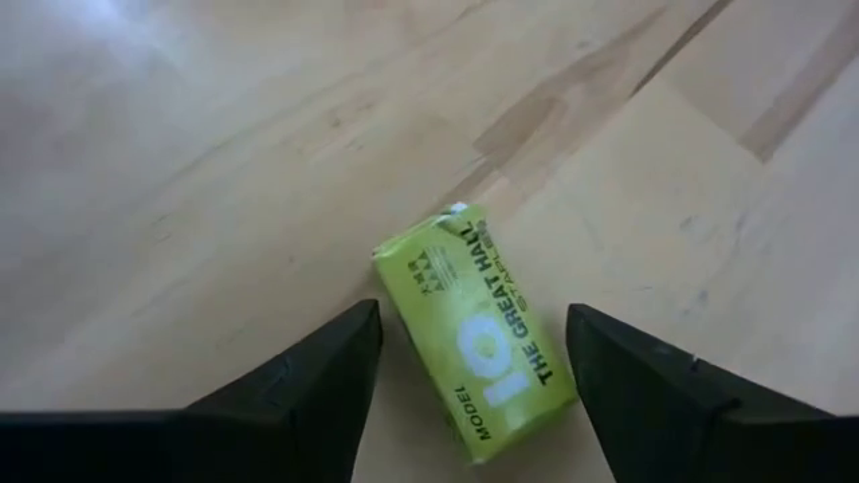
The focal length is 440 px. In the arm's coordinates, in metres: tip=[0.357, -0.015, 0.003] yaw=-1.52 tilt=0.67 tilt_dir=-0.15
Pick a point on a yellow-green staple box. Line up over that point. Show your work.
Yellow-green staple box: at (499, 374)
Going straight down, the gripper lands at: (473, 322)
Gap right in the picture ≈ 0.004 m
Gap up in the picture ≈ -0.013 m
Picture right, in the arm's axes = (cos(yaw), sin(yaw)) = (cos(-1.52), sin(-1.52)) = (0.051, -0.999)
Picture up, in the arm's axes = (-sin(yaw), cos(yaw)) = (0.999, 0.051)
Move = gap right × picture right + gap up × picture up = 0.004 × (0.051, -0.999) + (-0.013) × (0.999, 0.051) = (-0.013, -0.005) m
Target = tip + move = (0.357, -0.015) + (-0.013, -0.005) = (0.344, -0.020) m
Length of the move = √((-0.013)² + (-0.005)²) = 0.014 m
Lined up before the move (within 0.02 m)? 0.014 < 0.02, so yes
